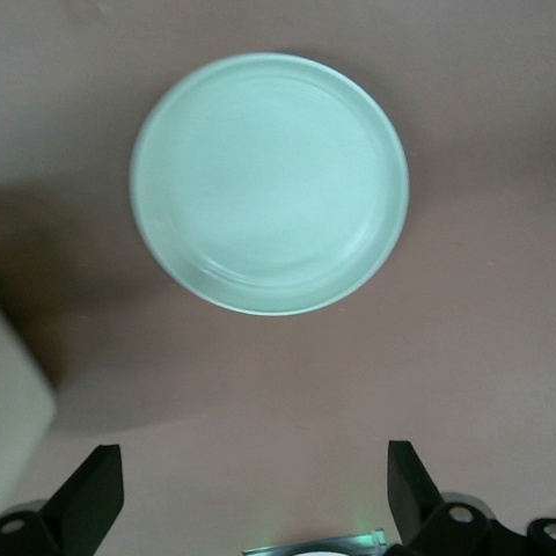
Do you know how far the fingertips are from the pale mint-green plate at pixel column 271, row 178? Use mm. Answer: The fingertips are 224 mm from the pale mint-green plate at pixel column 271, row 178.
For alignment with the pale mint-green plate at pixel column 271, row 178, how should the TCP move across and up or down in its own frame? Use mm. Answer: The in-plane displacement from the gripper axis to the pale mint-green plate at pixel column 271, row 178 amounts to 1 mm left and 125 mm up.
